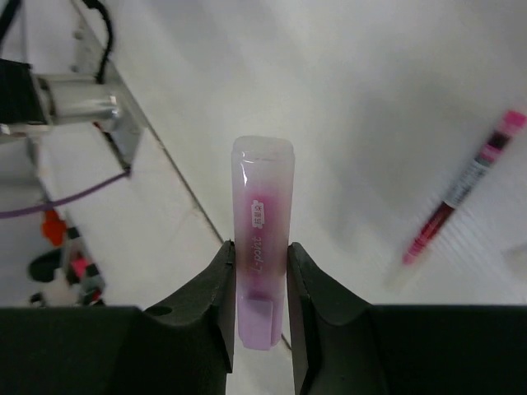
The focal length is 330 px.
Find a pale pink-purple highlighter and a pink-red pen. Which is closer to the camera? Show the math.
Pale pink-purple highlighter: at (262, 247), depth ≈ 13.5 cm
Pink-red pen: at (461, 197), depth ≈ 18.8 cm
Depths: 13.5 < 18.8
Closer: pale pink-purple highlighter
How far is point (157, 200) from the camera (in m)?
0.457
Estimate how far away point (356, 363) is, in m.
0.049
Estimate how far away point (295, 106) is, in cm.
25.6
